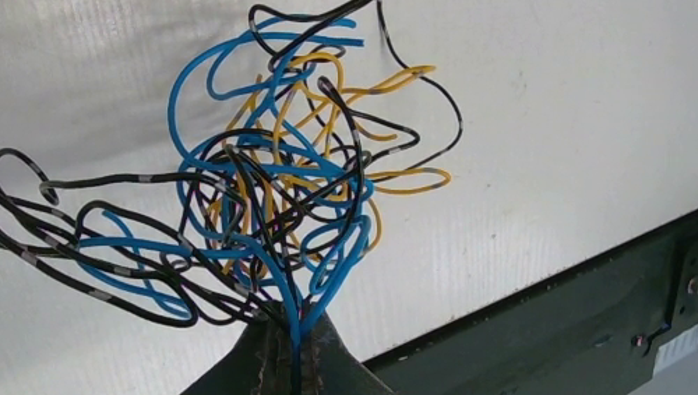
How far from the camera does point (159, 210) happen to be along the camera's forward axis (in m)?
0.210

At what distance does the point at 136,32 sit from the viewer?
0.188 m

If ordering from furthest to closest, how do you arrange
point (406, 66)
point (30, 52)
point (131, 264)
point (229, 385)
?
1. point (406, 66)
2. point (131, 264)
3. point (30, 52)
4. point (229, 385)

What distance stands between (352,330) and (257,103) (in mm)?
122

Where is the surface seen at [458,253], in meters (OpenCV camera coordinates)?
(0.053, 0.028, 0.301)

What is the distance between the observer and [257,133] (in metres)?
0.163

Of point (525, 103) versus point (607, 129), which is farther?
point (607, 129)

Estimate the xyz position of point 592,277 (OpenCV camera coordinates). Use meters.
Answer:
(0.146, 0.049, 0.371)

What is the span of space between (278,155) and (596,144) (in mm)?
230

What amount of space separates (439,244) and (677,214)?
20.4 cm

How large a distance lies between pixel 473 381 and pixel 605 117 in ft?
0.530

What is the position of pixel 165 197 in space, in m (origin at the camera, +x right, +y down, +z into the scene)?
(-0.066, 0.000, 0.209)

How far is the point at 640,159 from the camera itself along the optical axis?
0.359m

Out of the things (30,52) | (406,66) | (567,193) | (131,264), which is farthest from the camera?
(567,193)

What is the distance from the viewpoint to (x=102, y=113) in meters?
0.190

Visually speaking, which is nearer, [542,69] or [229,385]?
[229,385]

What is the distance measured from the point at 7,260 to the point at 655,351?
1.448 feet

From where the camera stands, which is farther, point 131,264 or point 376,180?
point 376,180

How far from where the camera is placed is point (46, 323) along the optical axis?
0.656 feet

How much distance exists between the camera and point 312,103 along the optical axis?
0.697 ft

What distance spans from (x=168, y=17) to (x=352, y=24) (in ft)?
0.225

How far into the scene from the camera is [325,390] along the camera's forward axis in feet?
0.279

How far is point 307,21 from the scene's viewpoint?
217 mm
